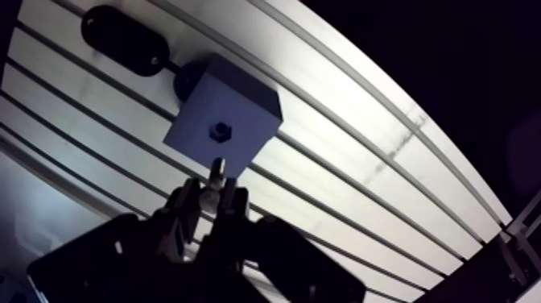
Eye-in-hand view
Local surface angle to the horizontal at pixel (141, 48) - 9°
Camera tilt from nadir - 30°
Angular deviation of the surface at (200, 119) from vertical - 89°
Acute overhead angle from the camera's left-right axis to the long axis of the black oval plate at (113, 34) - 38°
